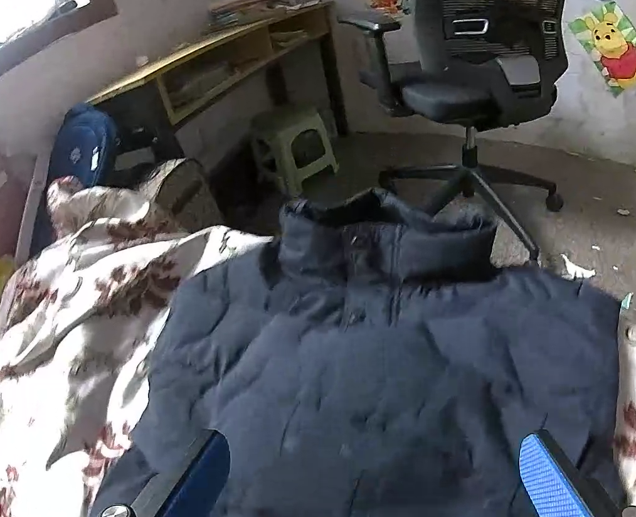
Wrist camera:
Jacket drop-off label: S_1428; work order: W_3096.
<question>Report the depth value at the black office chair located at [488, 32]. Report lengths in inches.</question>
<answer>27.3 inches from the camera.</answer>
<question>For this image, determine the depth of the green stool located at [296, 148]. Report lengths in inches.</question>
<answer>It's about 60.0 inches away.</answer>
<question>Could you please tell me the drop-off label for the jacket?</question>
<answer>The drop-off label for the jacket is S_1428.</answer>
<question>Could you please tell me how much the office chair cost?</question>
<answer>Sorry, the photo can't show that.</answer>
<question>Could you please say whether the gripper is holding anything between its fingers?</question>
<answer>No, the gripper's fingers are apart with nothing gripped between them.</answer>
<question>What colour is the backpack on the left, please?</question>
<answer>Blue.</answer>
